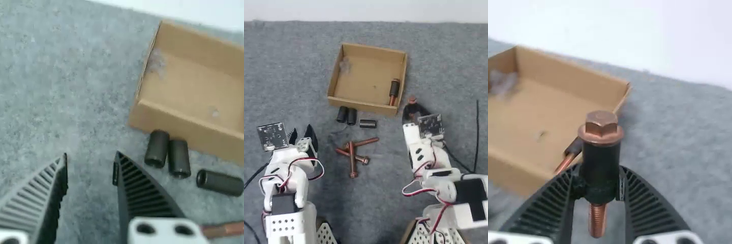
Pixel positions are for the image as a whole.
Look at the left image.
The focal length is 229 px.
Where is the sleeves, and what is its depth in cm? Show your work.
Location: (169, 152)
Endpoints: (177, 139), (180, 178)
Span in pixels = √((180 - 177)² + (178 - 139)²) = 39 px
Physical span ≈ 3.4 cm
Distance = focal length × physical span / span in pixels = 229 × 3.4 / 39 = 20.0 cm
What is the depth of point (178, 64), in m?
0.269
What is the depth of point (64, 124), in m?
0.213
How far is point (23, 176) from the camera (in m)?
0.183
